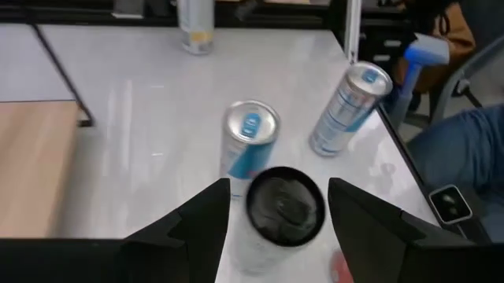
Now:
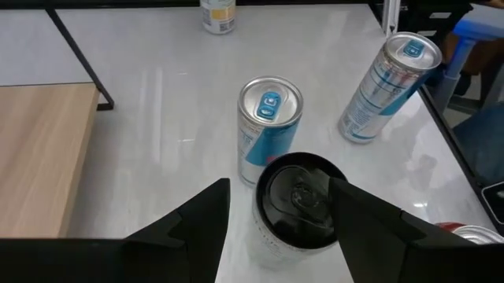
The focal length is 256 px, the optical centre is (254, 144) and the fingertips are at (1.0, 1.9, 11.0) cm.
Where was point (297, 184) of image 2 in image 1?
[279, 193]
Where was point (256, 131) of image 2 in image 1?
[239, 148]
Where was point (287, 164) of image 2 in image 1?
[270, 177]
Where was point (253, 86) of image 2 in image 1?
[237, 108]
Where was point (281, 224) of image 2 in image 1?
[265, 228]
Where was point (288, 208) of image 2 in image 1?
[273, 214]
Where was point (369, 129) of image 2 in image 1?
[336, 143]
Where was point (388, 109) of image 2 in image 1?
[352, 127]
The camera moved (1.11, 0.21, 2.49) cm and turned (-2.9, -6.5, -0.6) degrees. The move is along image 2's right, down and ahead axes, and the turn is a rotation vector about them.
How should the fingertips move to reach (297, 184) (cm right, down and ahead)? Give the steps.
In image 1: (279, 193)
Lens distortion: small
Corrected for the turn = (279, 193) rotated by (2.9, 6.5, 0.6) degrees = (308, 181)
Shift in x = 308 - 297 = 11 px
Pixels from centre = 308 - 254 = 54 px
Depth = (focal length * move right - pixels from centre * move ahead) / shift = (256 * 1.11 - 54 * 2.49) / 11 = (284.16 - 134.46) / 11 = 149.7 / 11 = 13.6 cm
Right of the camera = (x - centre x) * depth / focal length = (297 - 254) * 13.6 / 256 = 2.3 cm
Down from the camera = (y - centre y) * depth / focal length = (184 - 144) * 13.6 / 256 = 2.1 cm
From the fingertips = (right, down, depth) - fingertips = (2.3, 2.1, 13.6) - (1.0, 1.9, 11.0) = (1.3, 0.2, 2.6) cm
Between the fingers? no
